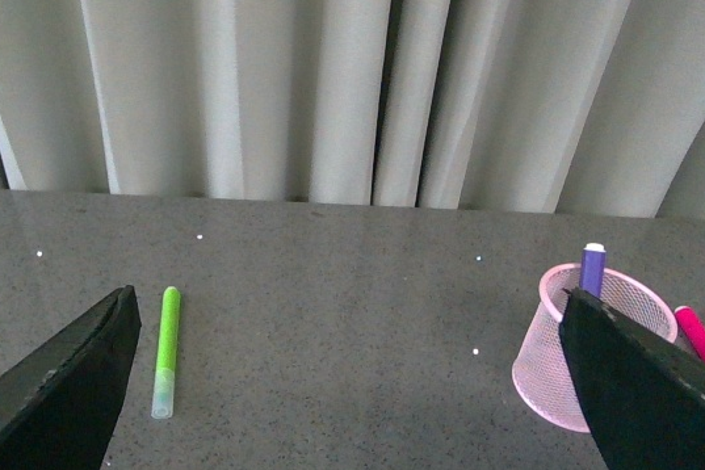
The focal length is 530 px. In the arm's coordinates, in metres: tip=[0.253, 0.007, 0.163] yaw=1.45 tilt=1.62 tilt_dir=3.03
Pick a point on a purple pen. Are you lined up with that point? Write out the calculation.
Purple pen: at (592, 267)
Spot straight below the gripper: below the picture
Error right in the picture ≈ 0.220 m
Error up in the picture ≈ 0.246 m
Picture right, in the arm's axes = (cos(yaw), sin(yaw)) = (cos(1.45), sin(1.45)) = (0.121, 0.993)
Picture up, in the arm's axes = (-sin(yaw), cos(yaw)) = (-0.993, 0.121)
Move = error right × picture right + error up × picture up = 0.220 × (0.121, 0.993) + 0.246 × (-0.993, 0.121) = (-0.218, 0.248) m
Target = tip + move = (0.253, 0.007) + (-0.218, 0.248) = (0.035, 0.255) m
Distance to move = √((-0.218)² + 0.248²) = 0.330 m
Lined up (within 0.02 m)? 0.330 ≥ 0.02, so no
